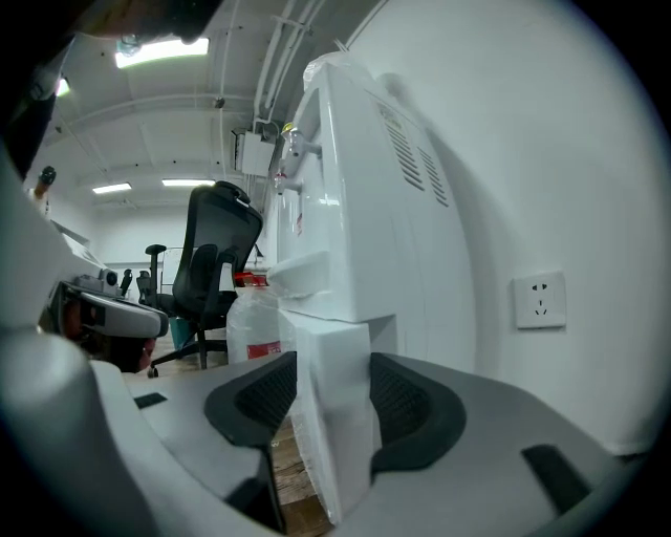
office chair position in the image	(216, 261)
